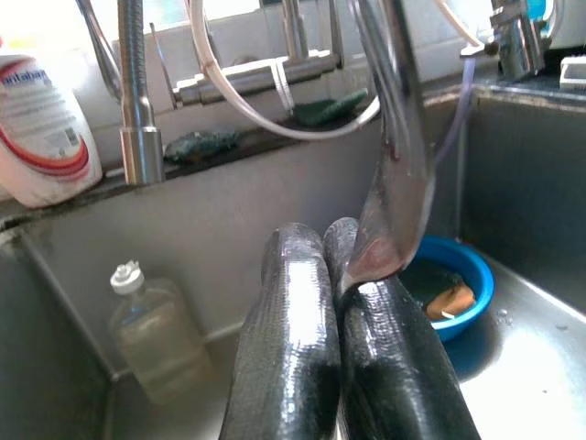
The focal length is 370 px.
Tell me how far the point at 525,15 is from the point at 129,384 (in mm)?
506

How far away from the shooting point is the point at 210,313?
1.425ft

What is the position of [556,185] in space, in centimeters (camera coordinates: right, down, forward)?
(26.3, -3.3, 36.2)

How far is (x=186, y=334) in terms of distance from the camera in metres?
0.384

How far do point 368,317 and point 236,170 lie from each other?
0.336 metres

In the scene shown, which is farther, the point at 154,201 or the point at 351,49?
the point at 351,49

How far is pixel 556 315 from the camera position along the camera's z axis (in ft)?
1.267

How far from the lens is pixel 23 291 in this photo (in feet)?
1.029

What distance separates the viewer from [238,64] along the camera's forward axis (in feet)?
1.315

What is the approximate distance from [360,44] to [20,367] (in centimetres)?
45.3

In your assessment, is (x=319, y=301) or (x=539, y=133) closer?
(x=319, y=301)

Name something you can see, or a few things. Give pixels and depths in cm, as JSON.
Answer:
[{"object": "white soap bottle", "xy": [42, 127], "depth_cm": 32.2}]

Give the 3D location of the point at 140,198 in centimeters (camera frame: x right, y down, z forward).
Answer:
(-15.4, -2.0, 36.0)

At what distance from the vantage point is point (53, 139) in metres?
0.329

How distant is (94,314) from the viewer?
15.10 inches

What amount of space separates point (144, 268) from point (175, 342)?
0.085 metres

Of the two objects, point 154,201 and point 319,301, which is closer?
point 319,301

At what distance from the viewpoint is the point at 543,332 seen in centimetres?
37.4
